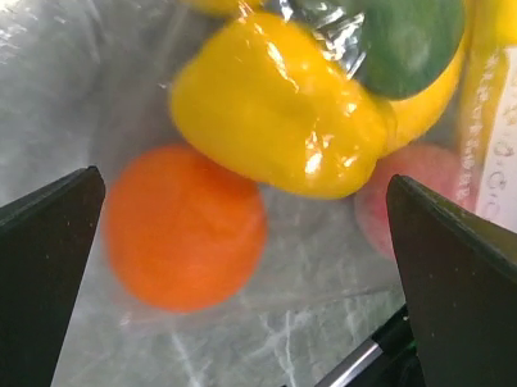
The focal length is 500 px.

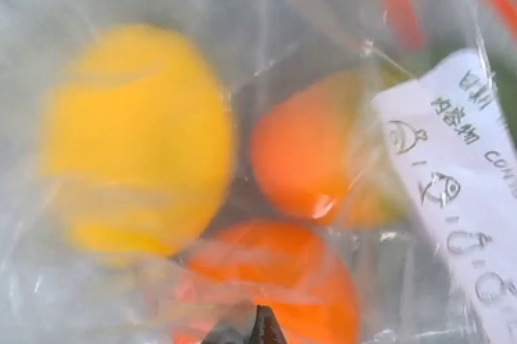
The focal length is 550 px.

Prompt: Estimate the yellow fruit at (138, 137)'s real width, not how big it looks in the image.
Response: 79 millimeters

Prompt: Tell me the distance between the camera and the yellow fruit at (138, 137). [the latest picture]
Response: 223 millimeters

